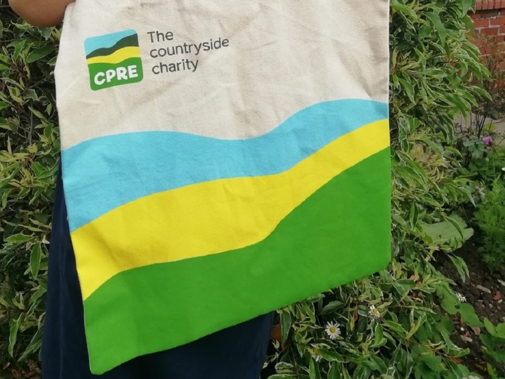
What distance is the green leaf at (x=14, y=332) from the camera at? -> 112.9 cm
